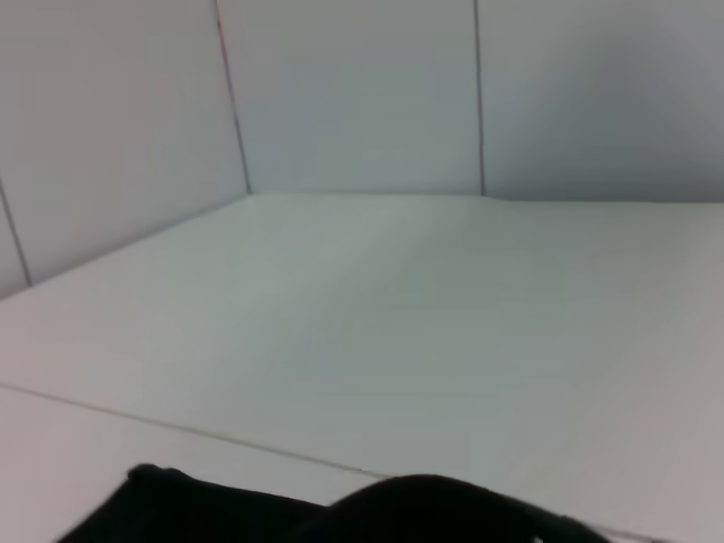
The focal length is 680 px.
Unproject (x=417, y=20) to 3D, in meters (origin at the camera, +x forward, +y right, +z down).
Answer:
(0.873, 0.062, -0.320)

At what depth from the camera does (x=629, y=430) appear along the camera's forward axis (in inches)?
15.57

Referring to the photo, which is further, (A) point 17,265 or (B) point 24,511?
(A) point 17,265

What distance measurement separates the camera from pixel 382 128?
95.1 centimetres

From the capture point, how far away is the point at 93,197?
0.87 meters

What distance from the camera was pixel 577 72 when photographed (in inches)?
31.91

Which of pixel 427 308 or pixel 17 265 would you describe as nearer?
pixel 427 308

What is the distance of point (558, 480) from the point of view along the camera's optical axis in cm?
36.2

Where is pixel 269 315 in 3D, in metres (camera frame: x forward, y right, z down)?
(0.629, -0.091, 0.038)

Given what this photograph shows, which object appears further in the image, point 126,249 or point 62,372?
point 126,249

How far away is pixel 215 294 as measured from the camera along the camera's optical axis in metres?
0.70

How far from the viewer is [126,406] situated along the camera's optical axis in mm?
498

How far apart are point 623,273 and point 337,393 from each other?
300mm

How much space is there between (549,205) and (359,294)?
332 millimetres

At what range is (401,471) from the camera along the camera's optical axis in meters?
0.38

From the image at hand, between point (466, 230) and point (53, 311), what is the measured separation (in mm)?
454

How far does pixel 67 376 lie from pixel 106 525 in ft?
0.74
